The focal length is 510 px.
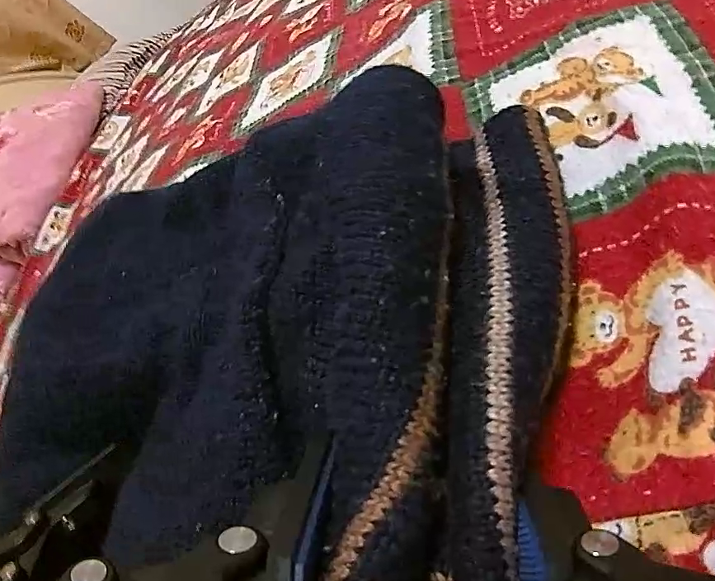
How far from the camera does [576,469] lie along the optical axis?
0.332ft

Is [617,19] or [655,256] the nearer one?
[655,256]

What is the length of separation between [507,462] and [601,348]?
41 mm

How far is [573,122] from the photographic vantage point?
148 mm

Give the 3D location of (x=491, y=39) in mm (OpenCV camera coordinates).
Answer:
(57, -113, 201)

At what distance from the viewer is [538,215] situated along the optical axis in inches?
4.75

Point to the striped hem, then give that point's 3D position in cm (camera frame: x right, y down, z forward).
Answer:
(505, 276), at (3.3, -0.3, 11.1)

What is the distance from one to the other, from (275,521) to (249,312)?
2.50 inches

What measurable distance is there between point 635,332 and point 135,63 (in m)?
1.331

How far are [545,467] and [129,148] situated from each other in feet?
2.072

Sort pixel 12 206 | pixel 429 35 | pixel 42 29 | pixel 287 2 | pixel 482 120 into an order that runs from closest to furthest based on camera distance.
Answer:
pixel 482 120 → pixel 429 35 → pixel 287 2 → pixel 12 206 → pixel 42 29

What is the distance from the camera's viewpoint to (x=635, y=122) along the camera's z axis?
13.1 centimetres

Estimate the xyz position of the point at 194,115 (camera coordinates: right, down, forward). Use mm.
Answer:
(-161, -169, 455)

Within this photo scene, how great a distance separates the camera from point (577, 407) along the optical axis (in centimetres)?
10.8

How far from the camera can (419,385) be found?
0.102 meters

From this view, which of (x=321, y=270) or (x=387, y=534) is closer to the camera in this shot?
(x=387, y=534)

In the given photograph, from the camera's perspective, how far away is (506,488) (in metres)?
0.087

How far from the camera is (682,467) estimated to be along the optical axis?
8.6 cm
